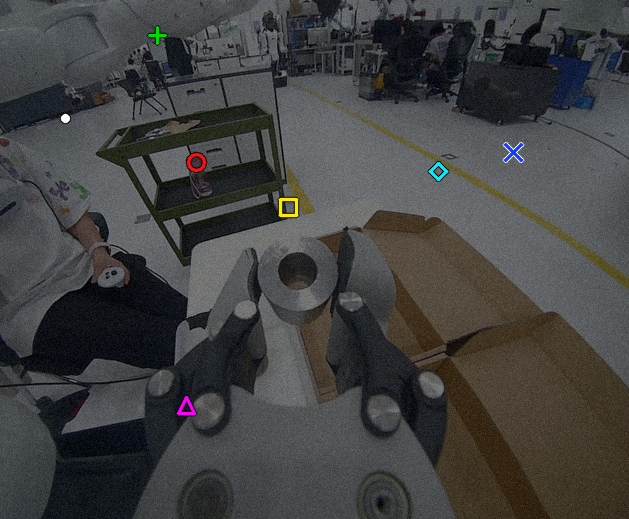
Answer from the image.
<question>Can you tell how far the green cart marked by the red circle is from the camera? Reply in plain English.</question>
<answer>Close to 3.7 ft.</answer>
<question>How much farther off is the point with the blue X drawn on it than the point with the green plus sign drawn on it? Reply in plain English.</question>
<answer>Looks like 5.9 ft.</answer>
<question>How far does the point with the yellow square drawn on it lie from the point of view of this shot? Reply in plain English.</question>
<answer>5.9 ft.</answer>
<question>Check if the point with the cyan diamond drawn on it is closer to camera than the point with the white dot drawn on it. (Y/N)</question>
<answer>Y</answer>
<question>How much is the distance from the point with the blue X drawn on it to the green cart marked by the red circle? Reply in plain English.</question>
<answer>About 9.3 ft.</answer>
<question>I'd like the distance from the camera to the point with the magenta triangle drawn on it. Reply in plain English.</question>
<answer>Depth: 0.2 ft.</answer>
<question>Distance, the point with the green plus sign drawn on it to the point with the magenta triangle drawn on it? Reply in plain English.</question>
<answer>Close to 2.0 ft.</answer>
